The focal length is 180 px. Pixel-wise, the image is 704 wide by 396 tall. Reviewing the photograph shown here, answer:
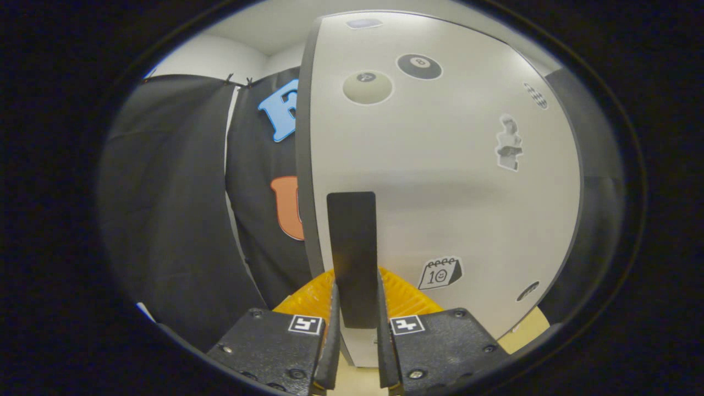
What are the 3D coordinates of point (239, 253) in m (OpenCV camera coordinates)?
(-0.713, 0.339, 0.888)

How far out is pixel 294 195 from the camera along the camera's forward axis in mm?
834

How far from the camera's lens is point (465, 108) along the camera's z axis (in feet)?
0.40

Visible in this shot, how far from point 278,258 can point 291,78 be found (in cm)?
120.4

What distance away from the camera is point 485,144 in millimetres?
125

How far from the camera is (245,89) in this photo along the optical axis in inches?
31.45

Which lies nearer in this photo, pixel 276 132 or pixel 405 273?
pixel 405 273

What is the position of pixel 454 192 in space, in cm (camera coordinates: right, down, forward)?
(8.3, -1.2, 13.8)

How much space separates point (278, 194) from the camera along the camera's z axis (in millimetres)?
853

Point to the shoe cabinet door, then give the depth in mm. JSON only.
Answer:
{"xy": [439, 181], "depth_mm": 139}

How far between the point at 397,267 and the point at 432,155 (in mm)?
117

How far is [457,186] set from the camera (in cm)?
13.7

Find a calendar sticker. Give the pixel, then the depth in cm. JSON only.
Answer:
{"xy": [439, 273], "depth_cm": 15.1}

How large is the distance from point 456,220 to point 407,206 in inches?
1.90

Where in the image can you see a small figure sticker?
(509, 142)

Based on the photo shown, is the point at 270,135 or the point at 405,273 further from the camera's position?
the point at 270,135

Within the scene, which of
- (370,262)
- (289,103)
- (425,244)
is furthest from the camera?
(289,103)

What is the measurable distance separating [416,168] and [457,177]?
0.125ft

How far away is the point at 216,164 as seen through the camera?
0.77 m

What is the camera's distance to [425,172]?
0.14 m
